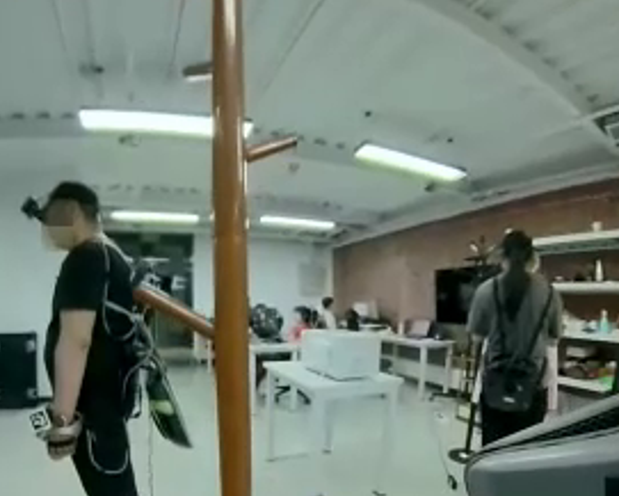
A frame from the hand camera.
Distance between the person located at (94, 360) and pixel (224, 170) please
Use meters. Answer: 0.99 m or so.
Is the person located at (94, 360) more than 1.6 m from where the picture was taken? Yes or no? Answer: No
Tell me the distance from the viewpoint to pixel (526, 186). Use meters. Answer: 4.04 m.
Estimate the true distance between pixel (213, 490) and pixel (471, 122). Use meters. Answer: Estimated: 3.64 m.
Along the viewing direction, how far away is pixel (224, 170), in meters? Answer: 0.31 m or so.
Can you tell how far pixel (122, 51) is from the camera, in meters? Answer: That's 2.03 m.
